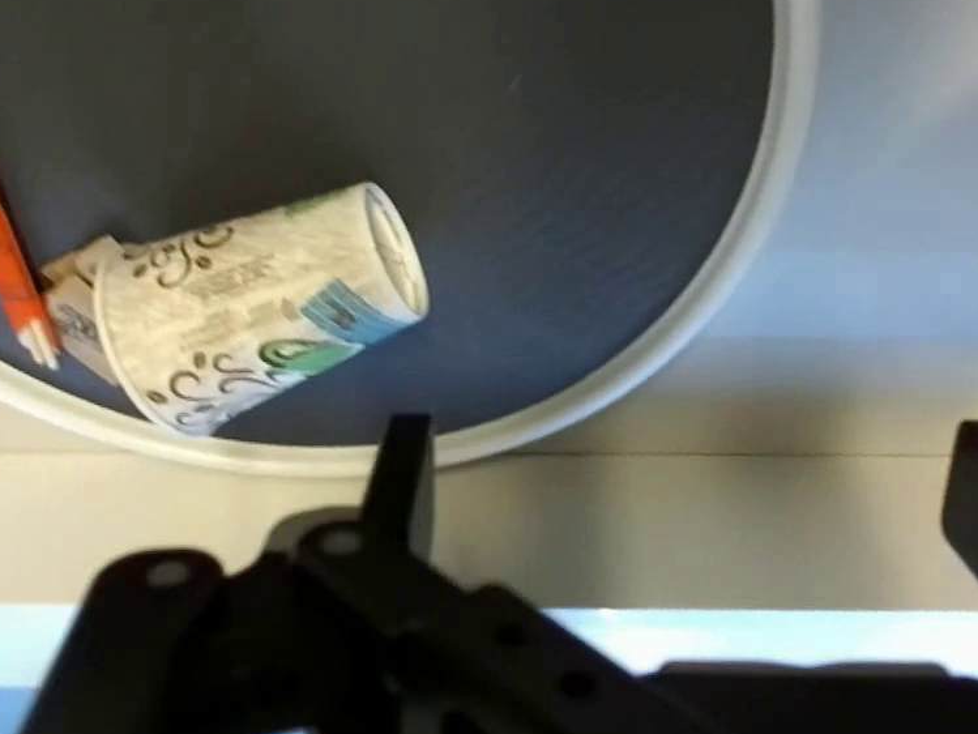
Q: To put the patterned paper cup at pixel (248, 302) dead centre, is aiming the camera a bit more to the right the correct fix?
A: no
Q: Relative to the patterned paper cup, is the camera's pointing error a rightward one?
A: yes
